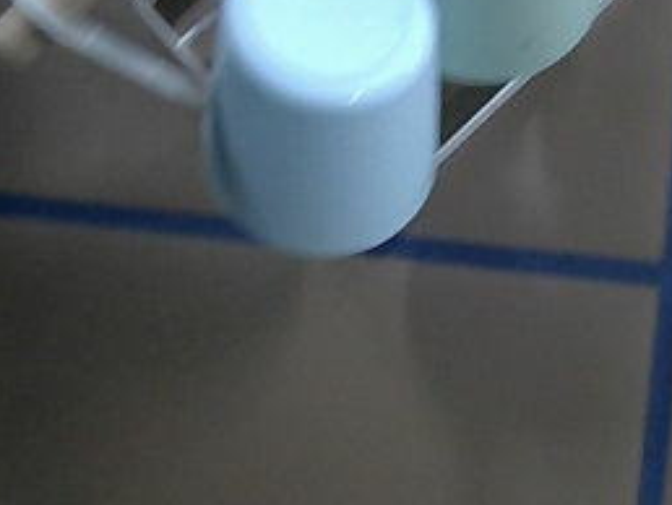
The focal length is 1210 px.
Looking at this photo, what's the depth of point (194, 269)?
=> 491 mm
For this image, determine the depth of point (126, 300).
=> 497 mm
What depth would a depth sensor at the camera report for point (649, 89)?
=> 453 mm
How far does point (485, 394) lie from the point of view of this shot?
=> 461 mm
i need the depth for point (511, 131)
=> 465 mm
